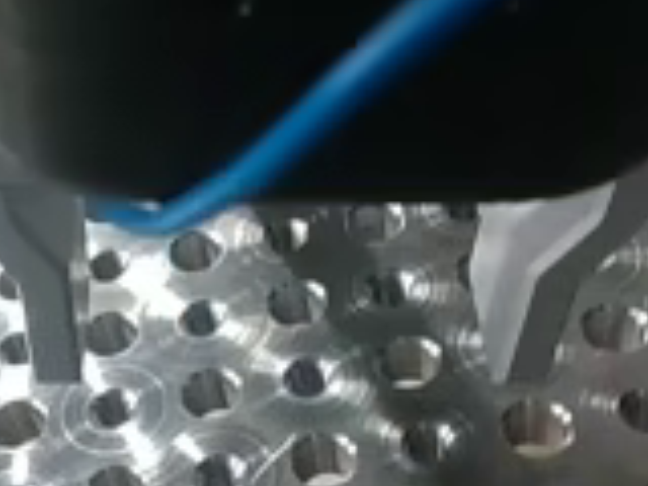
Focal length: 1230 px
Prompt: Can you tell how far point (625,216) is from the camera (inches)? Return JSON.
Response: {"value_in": 5.4}

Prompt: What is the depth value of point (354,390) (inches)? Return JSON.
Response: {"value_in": 6.8}

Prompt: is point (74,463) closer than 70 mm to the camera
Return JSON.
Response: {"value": false}

